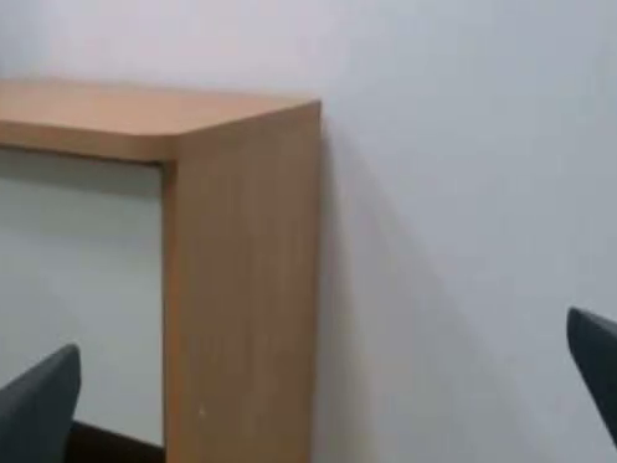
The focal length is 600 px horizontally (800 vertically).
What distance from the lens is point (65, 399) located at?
0.113m

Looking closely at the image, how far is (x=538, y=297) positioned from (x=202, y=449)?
1.269 feet

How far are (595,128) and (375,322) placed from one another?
0.891 ft

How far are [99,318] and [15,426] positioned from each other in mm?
332

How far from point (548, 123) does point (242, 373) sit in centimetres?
35.6

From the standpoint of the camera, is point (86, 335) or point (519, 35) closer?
point (86, 335)

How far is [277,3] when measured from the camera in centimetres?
68.3

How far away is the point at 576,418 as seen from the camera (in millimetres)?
657

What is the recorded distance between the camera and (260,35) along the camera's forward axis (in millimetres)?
694

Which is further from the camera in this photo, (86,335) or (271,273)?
(271,273)

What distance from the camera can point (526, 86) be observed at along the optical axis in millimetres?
622

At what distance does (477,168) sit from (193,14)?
34.7cm

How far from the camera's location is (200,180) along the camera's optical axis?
40.6 centimetres

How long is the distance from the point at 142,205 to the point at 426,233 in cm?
37.2

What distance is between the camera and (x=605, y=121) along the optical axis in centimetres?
60.5

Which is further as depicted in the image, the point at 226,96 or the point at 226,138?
the point at 226,96

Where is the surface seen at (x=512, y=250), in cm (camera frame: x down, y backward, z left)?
(1.6, -65.0, -21.3)

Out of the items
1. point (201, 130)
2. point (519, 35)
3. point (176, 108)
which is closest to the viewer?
point (201, 130)

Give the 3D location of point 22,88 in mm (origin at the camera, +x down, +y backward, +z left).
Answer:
(-117, -658, 314)

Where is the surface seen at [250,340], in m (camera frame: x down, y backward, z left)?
(0.071, -0.520, 0.051)

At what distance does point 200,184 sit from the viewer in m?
0.406

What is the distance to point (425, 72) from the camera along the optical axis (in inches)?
25.51

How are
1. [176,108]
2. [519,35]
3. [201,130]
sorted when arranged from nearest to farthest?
[201,130] → [176,108] → [519,35]
